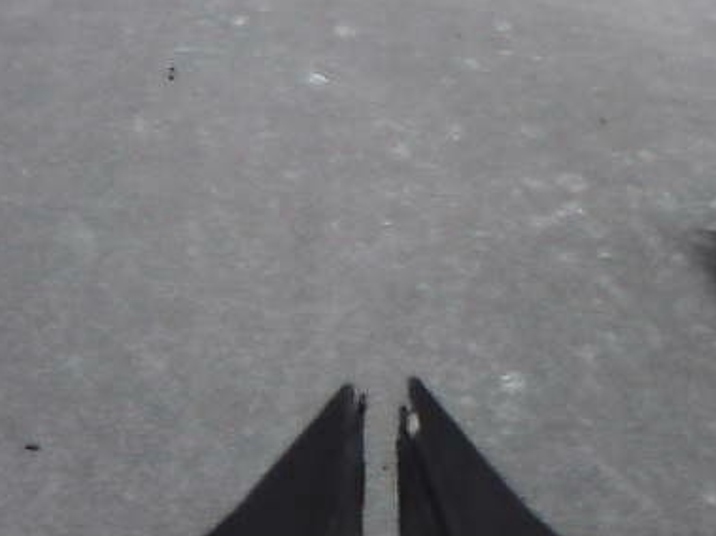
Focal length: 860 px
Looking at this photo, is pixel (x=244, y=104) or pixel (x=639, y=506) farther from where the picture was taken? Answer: Pixel (x=244, y=104)
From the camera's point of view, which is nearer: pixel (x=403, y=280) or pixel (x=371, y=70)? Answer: Pixel (x=403, y=280)
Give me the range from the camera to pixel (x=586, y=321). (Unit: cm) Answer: 33.3cm
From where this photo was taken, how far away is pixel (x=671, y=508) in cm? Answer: 26.6cm
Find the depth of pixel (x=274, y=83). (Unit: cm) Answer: 45.9cm
